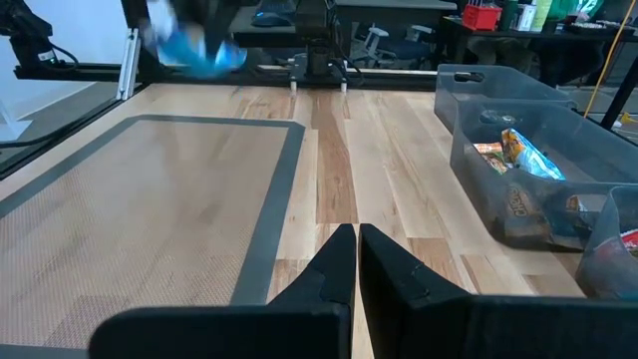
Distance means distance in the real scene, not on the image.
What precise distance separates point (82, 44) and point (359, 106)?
3.382m

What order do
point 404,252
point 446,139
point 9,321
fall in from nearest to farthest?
point 404,252 → point 9,321 → point 446,139

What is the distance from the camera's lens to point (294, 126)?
1.751ft

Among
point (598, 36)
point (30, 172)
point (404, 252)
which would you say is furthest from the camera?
point (598, 36)

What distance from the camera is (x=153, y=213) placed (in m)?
0.332

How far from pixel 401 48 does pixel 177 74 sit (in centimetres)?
307.4

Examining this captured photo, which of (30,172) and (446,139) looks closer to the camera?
(30,172)

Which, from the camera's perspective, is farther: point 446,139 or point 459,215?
point 446,139

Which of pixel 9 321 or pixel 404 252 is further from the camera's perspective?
pixel 9 321

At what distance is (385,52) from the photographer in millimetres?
3344

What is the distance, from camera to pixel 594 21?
2.580m

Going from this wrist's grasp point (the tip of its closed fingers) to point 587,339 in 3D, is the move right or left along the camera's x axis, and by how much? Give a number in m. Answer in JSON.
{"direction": "right", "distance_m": 0.019}

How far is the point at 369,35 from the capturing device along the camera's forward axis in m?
3.453

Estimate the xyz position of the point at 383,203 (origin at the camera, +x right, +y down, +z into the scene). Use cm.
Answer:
(6.5, 2.5, 35.9)

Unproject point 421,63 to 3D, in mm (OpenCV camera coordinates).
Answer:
(999, -1212, 3330)

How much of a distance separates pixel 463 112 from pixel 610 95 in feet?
13.609

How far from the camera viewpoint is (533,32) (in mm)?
2283

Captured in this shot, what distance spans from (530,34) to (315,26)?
2315mm

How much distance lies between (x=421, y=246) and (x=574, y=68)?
351.0 centimetres

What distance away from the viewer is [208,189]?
0.372m

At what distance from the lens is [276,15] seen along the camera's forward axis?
3.807 ft

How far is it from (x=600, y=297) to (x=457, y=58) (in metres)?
2.762

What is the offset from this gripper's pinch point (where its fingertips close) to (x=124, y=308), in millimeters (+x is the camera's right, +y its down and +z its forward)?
(-158, 76, 128)

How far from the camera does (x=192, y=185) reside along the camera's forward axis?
0.377 m

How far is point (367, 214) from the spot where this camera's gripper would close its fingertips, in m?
0.235

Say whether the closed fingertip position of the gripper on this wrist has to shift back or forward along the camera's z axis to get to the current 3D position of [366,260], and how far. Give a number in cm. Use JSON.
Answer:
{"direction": "back", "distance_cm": 2.5}

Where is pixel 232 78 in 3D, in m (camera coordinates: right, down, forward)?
(-0.205, -0.230, 0.725)
